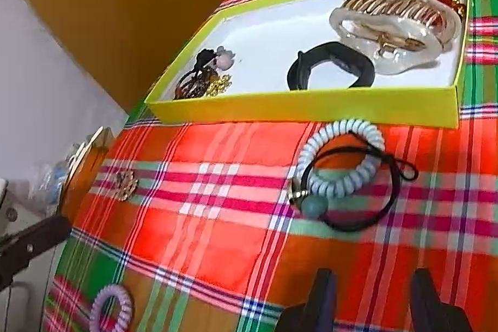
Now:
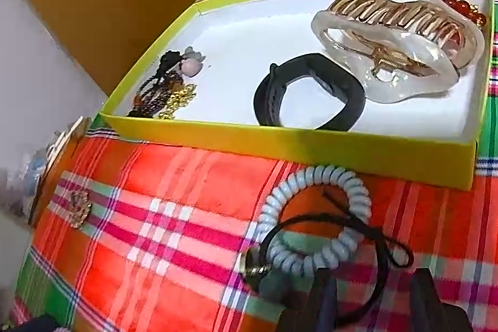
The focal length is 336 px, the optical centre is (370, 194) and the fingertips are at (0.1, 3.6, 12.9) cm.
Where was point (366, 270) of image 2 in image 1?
[383, 187]
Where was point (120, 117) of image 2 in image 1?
[166, 101]
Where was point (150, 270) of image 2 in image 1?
[202, 217]
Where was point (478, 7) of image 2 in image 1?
out of view
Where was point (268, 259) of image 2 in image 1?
[308, 186]
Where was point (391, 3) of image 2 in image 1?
out of view
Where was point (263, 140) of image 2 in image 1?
[297, 106]
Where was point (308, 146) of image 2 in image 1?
[333, 106]
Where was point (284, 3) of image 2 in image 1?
[299, 7]
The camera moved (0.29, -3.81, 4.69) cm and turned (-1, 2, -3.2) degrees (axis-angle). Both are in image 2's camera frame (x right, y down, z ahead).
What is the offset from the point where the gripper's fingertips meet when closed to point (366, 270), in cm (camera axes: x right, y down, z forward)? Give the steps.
Match in image 1: (383, 187)
Lens distortion: small
Corrected for the turn = (383, 187) rotated by (1, -2, 3.2) degrees = (372, 182)
Shift in y = 182 - 270 = -88 px
Pixels from centre = 182 - 194 = -12 px
Depth = (focal length × move down - pixels from centre × move ahead) / shift = (336 × (-3.81) - (-12) × 4.69) / (-88) = (-1280.16 - (-56.28)) / (-88) = -1223.88 / (-88) = 13.9 cm
Right of the camera = (x - centre x) × depth / focal length = (366 - 370) × 13.9 / 336 = -0.2 cm
Down from the camera = (y - centre y) × depth / focal length = (270 - 194) × 13.9 / 336 = 3.1 cm
From the fingertips = (right, down, depth) - fingertips = (-0.2, 3.1, 13.9) - (0.1, 3.6, 12.9) = (-0.3, -0.5, 1.0) cm
If I closed now, would that point be between the fingertips? maybe
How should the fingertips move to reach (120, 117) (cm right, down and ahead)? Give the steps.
Match in image 1: (166, 101)
Lens distortion: too large to triangulate
Depth ≈ 18.6 cm
Right of the camera ≈ -17.8 cm
Down from the camera ≈ -5.5 cm
From the fingertips = (right, down, depth) - fingertips = (-17.8, -5.5, 18.6) - (0.1, 3.6, 12.9) = (-17.9, -9.1, 5.7) cm
If I closed now, would that point be between the fingertips? no
